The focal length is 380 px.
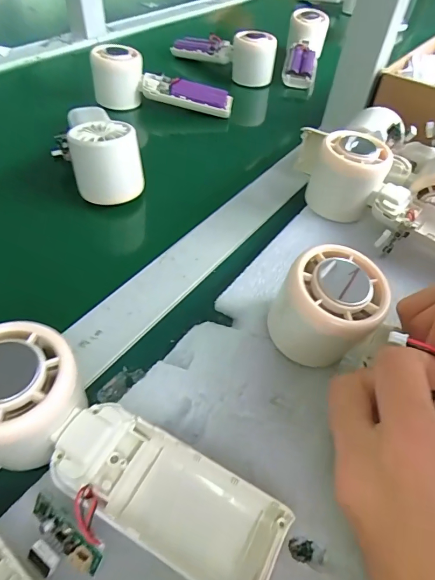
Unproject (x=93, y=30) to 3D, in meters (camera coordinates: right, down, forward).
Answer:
(-0.192, -0.403, 0.597)

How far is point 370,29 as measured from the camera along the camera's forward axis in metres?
0.692

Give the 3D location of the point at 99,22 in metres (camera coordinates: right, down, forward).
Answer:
(-0.184, -0.418, 0.600)

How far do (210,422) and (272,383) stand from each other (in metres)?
0.044

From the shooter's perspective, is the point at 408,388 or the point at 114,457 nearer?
the point at 408,388

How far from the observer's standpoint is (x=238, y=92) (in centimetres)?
53.9

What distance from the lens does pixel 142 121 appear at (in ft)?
1.567

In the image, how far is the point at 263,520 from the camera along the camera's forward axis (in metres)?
0.173

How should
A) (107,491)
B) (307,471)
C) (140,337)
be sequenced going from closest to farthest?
(107,491) < (307,471) < (140,337)

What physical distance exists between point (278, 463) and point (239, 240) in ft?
0.584

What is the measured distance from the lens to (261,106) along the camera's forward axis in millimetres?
558

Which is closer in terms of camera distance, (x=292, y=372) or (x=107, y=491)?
(x=107, y=491)

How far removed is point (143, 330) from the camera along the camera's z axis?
255mm

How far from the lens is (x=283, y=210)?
34.3 cm

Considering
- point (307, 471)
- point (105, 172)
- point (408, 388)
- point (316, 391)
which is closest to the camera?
point (408, 388)

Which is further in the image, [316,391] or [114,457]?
[316,391]

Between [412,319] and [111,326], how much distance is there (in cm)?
18.2

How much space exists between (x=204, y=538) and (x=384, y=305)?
143 millimetres

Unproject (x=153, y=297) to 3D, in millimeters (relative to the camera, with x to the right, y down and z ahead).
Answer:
(-46, 5, 273)

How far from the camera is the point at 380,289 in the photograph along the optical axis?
21.0 cm

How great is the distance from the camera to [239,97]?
1.784 feet

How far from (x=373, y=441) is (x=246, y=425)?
3.05 inches

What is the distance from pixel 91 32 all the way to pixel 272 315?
0.591m
